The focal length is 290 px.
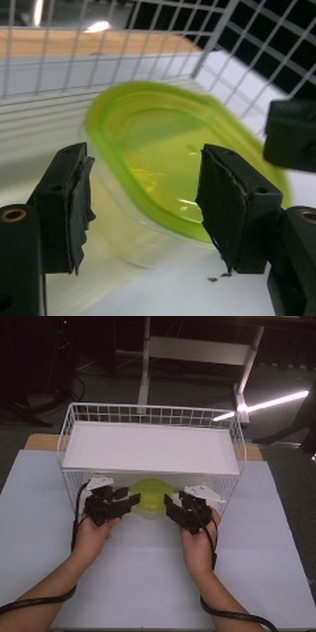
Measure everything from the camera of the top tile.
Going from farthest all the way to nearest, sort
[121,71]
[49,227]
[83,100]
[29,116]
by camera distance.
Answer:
[121,71]
[83,100]
[29,116]
[49,227]

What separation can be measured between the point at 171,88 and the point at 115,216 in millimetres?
85

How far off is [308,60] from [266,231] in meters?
0.734

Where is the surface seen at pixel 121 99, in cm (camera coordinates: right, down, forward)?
(-2.0, -3.2, 15.7)

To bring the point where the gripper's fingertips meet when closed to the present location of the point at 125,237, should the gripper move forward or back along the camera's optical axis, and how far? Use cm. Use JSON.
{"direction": "forward", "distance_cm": 5.2}

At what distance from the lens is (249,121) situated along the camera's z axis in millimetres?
371

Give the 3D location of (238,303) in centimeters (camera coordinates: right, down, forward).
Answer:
(5.0, 9.1, 18.7)

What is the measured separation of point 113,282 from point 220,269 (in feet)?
0.276

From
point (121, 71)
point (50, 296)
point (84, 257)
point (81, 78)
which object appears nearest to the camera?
point (50, 296)

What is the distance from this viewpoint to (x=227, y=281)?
194 mm

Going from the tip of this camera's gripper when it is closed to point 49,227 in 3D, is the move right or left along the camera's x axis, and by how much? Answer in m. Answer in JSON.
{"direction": "left", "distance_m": 0.022}

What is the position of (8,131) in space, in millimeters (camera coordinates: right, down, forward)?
(-100, -18, 180)

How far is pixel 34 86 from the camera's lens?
22.3cm

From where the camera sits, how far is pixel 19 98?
206 mm

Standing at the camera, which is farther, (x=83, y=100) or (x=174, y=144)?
(x=83, y=100)

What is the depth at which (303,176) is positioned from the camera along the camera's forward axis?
332 mm

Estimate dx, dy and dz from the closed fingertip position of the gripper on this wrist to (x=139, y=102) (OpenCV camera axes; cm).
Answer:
(-0.5, -4.0, 5.1)

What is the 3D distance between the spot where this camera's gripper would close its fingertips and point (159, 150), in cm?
4.3

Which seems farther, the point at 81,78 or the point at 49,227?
the point at 81,78

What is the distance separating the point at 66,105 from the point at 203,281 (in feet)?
0.532

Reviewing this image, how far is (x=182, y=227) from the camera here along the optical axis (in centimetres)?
11.0

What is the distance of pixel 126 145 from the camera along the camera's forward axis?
0.489ft

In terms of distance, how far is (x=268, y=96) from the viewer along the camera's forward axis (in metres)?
0.459

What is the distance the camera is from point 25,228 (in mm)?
62

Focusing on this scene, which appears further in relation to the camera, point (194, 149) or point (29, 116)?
point (29, 116)

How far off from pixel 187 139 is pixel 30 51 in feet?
0.814

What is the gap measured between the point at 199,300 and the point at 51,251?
0.129 meters
